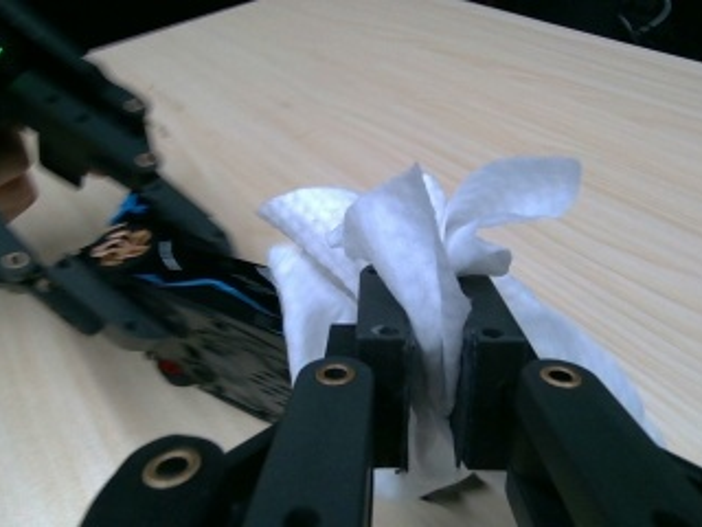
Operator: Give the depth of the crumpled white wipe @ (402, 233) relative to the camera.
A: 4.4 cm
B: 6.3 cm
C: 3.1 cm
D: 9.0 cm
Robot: D
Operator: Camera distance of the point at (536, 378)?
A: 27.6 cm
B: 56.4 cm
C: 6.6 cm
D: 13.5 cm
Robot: C
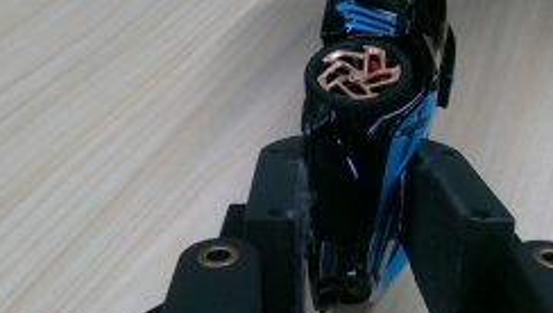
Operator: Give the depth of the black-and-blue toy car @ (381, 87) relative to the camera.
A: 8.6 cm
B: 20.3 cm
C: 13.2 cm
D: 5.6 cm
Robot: A
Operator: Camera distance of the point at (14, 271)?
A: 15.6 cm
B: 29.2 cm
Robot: A
